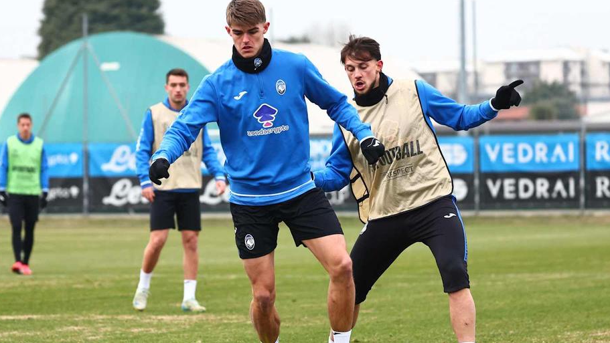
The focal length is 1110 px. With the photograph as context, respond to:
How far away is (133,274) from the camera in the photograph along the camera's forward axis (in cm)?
1603

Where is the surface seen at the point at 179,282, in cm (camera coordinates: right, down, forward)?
(-167, 147, 1466)

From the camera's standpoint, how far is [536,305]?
443 inches

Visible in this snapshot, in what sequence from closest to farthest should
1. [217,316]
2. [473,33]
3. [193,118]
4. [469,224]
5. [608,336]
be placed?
[193,118] → [608,336] → [217,316] → [469,224] → [473,33]

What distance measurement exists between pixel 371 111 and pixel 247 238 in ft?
3.99

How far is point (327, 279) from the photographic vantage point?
14.4m

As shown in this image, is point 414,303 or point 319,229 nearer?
point 319,229

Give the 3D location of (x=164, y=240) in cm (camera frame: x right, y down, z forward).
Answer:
(-152, 75, 1198)

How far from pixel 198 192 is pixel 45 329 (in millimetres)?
2903

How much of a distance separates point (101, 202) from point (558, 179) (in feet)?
41.4

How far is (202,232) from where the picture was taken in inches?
1070

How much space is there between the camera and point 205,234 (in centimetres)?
2630

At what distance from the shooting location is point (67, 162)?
31720 millimetres

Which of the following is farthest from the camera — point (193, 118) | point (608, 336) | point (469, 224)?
point (469, 224)

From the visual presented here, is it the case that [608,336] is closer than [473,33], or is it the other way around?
[608,336]

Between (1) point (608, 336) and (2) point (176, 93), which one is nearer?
(1) point (608, 336)

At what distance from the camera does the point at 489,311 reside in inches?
424

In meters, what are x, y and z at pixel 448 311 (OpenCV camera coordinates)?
(1.40, 1.37, 10.89)

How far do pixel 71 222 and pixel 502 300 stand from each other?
69.6 ft

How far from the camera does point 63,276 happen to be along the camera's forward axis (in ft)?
51.4

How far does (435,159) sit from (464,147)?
22596 mm

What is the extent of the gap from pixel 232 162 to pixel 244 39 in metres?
0.78

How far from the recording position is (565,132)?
1262 inches
